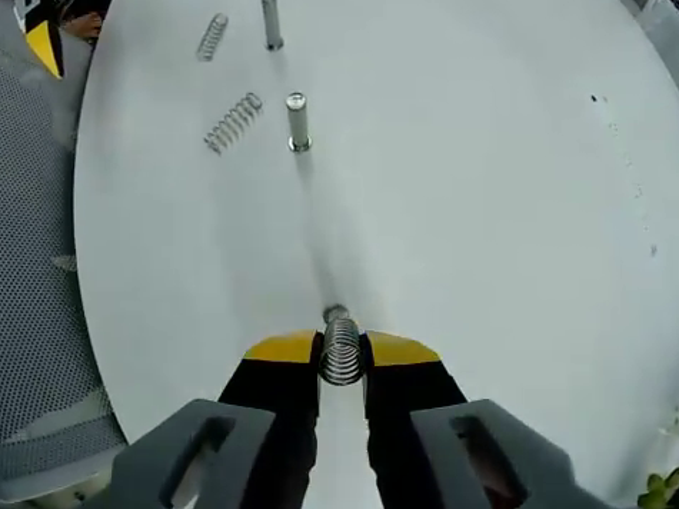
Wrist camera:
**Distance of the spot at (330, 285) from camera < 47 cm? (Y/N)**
Y.

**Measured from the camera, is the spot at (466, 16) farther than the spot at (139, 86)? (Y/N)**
Y.

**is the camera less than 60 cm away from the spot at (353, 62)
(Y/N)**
Y.

